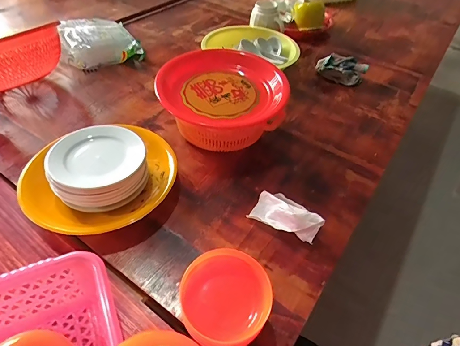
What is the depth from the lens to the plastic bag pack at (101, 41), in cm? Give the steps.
Opposite edges: (60, 58), (144, 51)
True size across the view: about 23.1 cm
Apparent size = sqrt((144 - 60)^2 + (58 - 51)^2) = 84 px
Focal length: about 320 px
Distance from the camera = focal length * true size / apparent size = 320 * 23.1 / 84 = 88.0 cm
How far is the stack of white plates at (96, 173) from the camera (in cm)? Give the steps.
Opposite edges: (44, 168), (147, 168)
True size across the view: about 17.3 cm
Apparent size = 147 - 44 = 103 px
Distance from the camera = focal length * true size / apparent size = 320 * 17.3 / 103 = 53.7 cm
